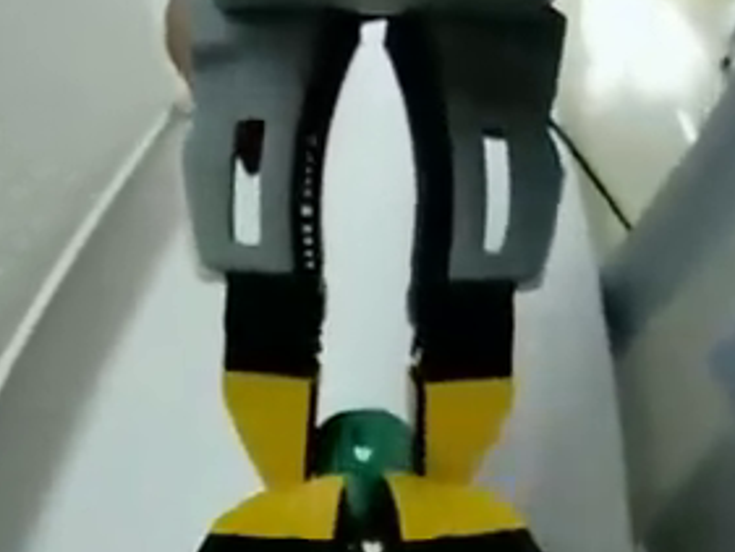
Who is nearer to the camera, the surface at 27,328 or the surface at 636,158?

surface at 27,328

what is distance of the surface at 163,414 to the camera
Answer in metres. Just the number.

0.296

Give the depth of the surface at 309,341 relative to the camera. Answer in metres. Just the number.

0.122

How far away from the viewer does the surface at 100,534 sit, in metres? Just the number.

0.247

Range to the surface at 207,506, in metres? Just the number.

0.256

